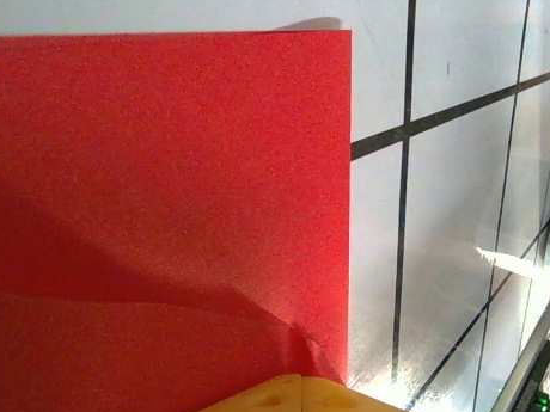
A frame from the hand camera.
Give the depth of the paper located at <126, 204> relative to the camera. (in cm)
6.2

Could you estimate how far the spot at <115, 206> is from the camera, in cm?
6.1

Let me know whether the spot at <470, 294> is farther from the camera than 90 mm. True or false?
true

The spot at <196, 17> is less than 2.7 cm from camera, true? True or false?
false

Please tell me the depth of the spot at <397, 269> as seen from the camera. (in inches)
5.2

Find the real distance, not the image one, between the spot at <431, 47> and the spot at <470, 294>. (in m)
0.115

